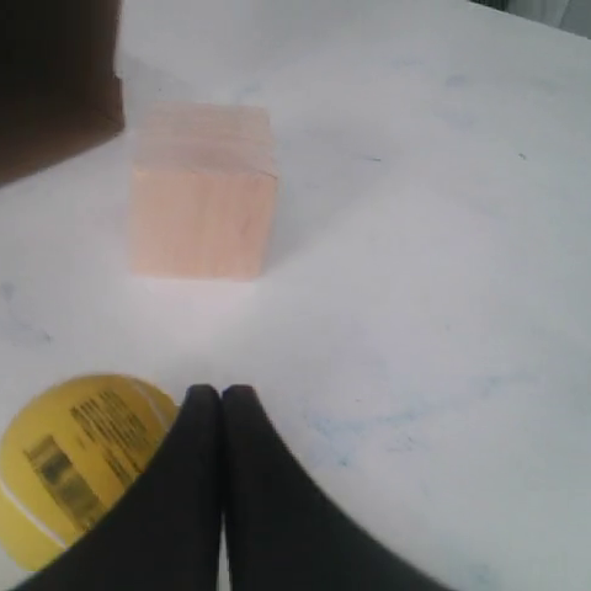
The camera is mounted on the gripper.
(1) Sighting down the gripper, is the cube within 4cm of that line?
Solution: Yes
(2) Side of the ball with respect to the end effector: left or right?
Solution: In this image, the ball sits on the gripper's left.
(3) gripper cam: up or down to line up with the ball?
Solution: In the wrist camera image, pointing straight at the ball requires the gripper to move down.
